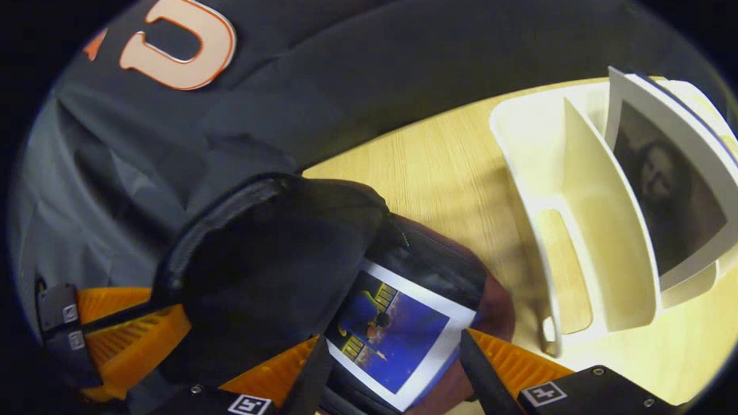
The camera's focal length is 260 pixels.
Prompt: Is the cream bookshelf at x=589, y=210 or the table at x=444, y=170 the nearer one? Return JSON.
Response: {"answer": "cream bookshelf"}

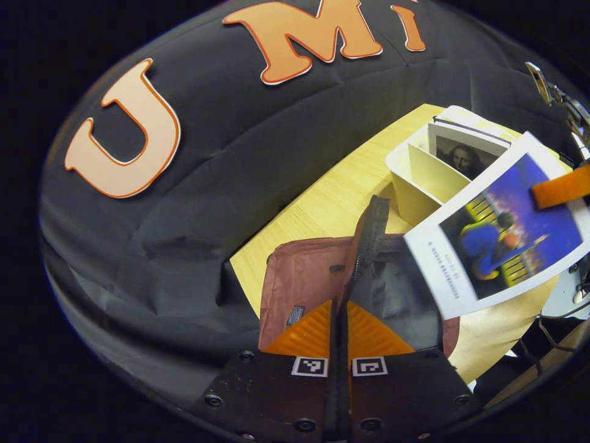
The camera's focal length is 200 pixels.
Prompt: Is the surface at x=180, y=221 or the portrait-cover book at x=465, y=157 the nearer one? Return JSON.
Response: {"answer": "portrait-cover book at x=465, y=157"}

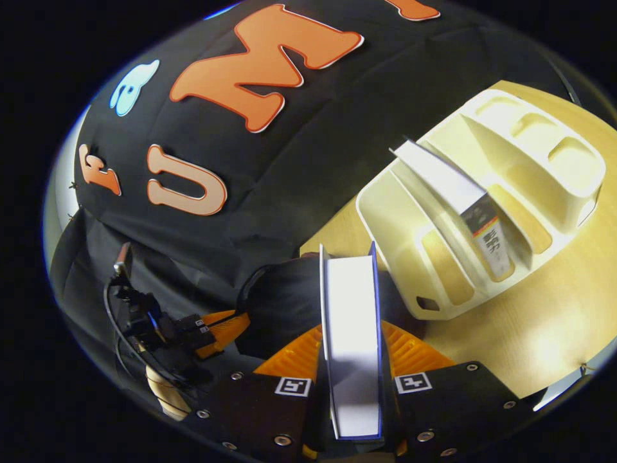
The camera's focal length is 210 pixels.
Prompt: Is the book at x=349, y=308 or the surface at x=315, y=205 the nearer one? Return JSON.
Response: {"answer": "book at x=349, y=308"}

